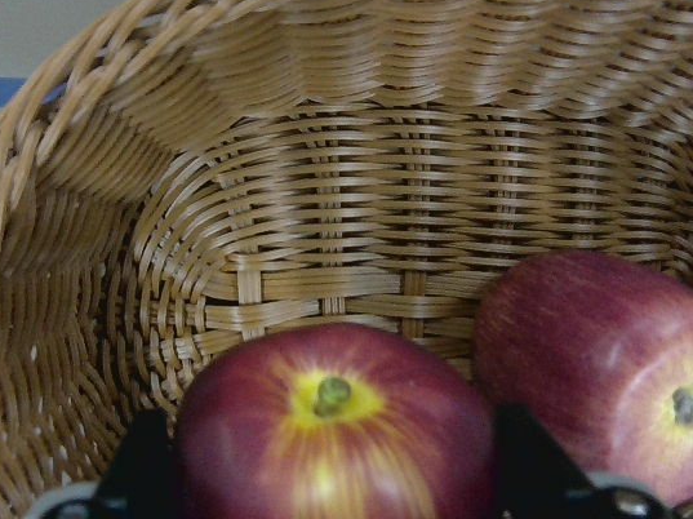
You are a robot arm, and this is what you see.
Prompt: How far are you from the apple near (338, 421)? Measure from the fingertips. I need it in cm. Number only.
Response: 4

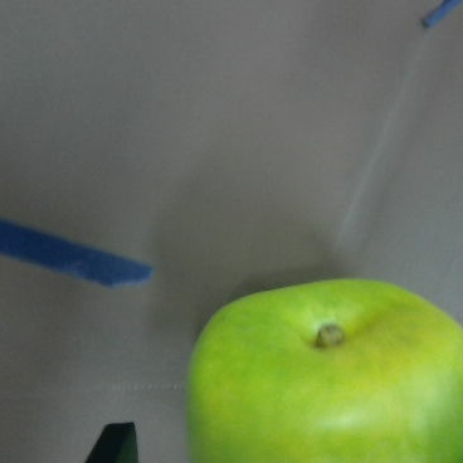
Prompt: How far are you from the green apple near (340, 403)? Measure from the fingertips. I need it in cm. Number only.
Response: 3

